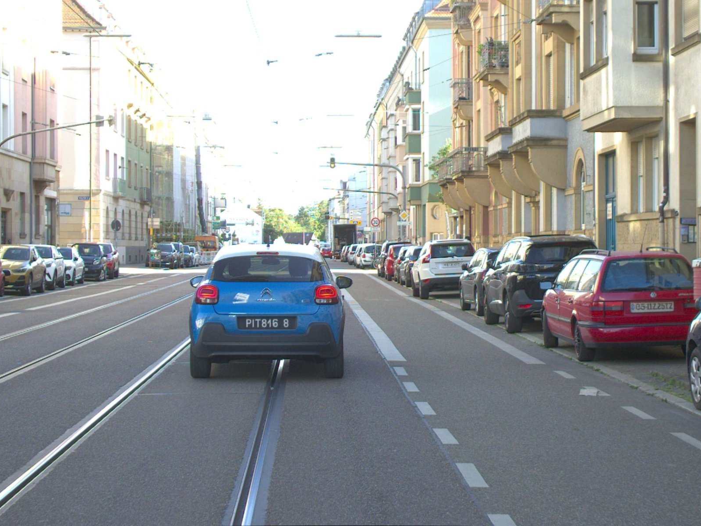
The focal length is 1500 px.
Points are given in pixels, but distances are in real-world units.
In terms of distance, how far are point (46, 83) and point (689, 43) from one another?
43345 millimetres

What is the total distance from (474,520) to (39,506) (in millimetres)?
2510

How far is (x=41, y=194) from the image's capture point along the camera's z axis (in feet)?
221

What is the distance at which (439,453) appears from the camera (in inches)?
431

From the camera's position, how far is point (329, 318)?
15613 millimetres

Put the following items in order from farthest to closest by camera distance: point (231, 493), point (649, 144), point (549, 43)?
point (549, 43), point (649, 144), point (231, 493)

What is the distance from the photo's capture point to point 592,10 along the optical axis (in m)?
39.5

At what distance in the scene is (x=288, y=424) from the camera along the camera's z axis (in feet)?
42.0

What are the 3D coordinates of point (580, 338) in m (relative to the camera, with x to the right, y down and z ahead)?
(3.16, 1.03, 20.65)

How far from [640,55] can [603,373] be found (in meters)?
14.3

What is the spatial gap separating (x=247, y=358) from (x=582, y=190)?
27919 millimetres

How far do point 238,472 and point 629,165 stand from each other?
27140 millimetres

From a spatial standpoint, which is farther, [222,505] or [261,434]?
[261,434]

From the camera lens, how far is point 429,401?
14464mm

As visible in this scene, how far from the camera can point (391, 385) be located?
16.0 meters

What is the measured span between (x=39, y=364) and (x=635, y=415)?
7.99 meters

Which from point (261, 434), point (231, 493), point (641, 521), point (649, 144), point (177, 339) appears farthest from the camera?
point (649, 144)

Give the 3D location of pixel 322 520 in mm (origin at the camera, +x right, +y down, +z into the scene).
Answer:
(-155, 1406, 8254)

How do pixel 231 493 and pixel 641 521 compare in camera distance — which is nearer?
pixel 641 521

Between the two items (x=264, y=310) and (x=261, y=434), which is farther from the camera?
(x=264, y=310)

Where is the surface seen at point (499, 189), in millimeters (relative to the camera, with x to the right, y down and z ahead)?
(6053, -2990, 61202)

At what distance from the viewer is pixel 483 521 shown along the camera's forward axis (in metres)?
8.21

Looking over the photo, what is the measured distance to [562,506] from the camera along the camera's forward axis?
347 inches
